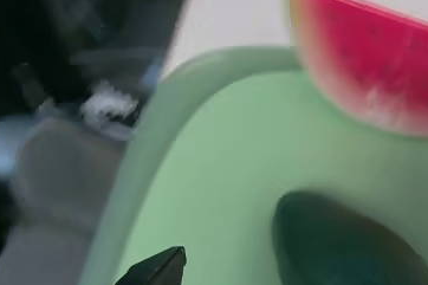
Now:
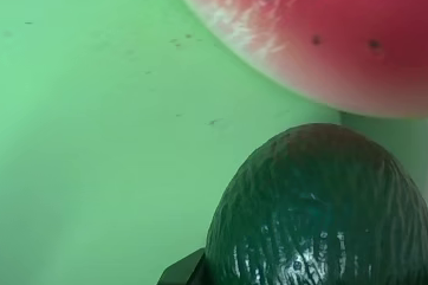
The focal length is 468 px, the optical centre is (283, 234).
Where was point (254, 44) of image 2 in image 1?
[393, 120]
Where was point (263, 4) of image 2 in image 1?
[394, 98]
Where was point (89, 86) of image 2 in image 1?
[316, 177]
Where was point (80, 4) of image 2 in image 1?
[292, 138]
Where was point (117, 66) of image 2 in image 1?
[324, 161]
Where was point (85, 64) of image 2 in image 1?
[308, 166]
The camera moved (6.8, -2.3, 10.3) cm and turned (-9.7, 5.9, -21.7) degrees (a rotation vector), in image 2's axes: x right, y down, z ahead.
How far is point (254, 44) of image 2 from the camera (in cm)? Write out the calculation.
Match in image 1: (393, 120)
Lens distortion: small
With the camera's turn undone = (393, 120) rotated by (9.7, -5.9, 21.7) degrees = (398, 80)
Disparity in x = 398 - 254 = 144 px
Pixels from centre = 398 - 283 = 115 px
Depth = (focal length * move right - pixels from centre * move ahead) / disparity = (468 * 6.8 - 115 * 10.3) / 144 = (3182.4 - 1184.5) / 144 = 1997.9 / 144 = 13.9 cm
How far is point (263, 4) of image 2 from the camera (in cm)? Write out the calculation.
Match in image 1: (394, 98)
Lens distortion: small
With the camera's turn undone = (394, 98) rotated by (9.7, -5.9, 21.7) degrees = (409, 58)
Disparity in x = 409 - 263 = 146 px
Pixels from centre = 409 - 283 = 126 px
Depth = (focal length * move right - pixels from centre * move ahead) / disparity = (468 * 6.8 - 126 * 10.3) / 146 = (3182.4 - 1297.8) / 146 = 1884.6 / 146 = 12.9 cm
